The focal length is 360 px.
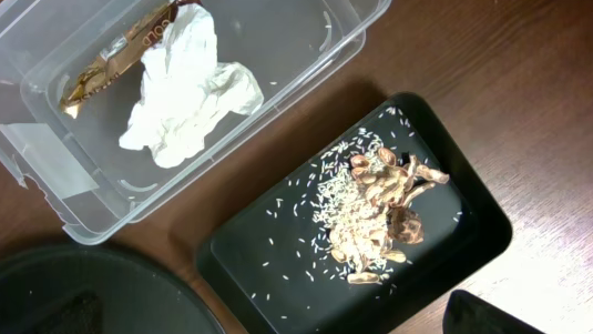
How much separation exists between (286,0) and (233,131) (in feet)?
0.476

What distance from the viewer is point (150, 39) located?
33.9 centimetres

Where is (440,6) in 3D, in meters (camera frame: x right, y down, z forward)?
(0.146, -0.163, 0.379)

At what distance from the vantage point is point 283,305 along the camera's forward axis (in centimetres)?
38.9

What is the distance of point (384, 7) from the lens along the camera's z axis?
10.82 inches

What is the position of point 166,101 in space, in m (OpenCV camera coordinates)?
(-0.117, -0.059, 0.319)

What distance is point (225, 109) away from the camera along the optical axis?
348 mm

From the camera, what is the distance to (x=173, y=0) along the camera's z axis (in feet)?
1.131

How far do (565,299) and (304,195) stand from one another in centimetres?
30.4

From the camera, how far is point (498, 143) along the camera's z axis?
15.32 inches

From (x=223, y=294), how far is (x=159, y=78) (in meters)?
0.231

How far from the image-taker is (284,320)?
39.0 cm

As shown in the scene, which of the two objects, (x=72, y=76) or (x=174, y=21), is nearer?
(x=174, y=21)

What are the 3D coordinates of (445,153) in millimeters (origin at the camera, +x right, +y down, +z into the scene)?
(150, -13, 376)

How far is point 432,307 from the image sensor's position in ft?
1.302

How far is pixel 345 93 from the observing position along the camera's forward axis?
1.244 ft

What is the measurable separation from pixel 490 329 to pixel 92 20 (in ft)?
1.343

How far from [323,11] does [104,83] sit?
0.232 m

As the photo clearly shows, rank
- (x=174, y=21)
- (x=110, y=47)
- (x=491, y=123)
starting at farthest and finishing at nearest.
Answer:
(x=491, y=123) → (x=110, y=47) → (x=174, y=21)

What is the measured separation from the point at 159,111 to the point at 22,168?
118 millimetres

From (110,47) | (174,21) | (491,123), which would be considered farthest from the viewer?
(491,123)

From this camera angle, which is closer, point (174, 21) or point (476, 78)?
point (174, 21)
